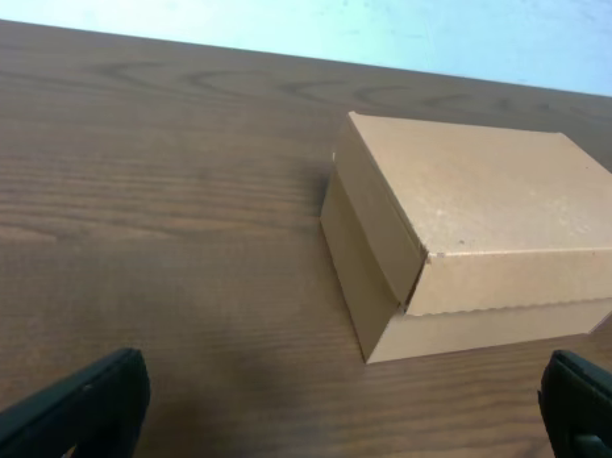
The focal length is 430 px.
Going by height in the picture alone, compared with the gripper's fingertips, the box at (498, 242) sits higher.
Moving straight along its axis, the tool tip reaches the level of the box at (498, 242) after 5 inches.
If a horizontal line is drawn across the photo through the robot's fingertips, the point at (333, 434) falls below it.
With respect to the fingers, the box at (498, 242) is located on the right.
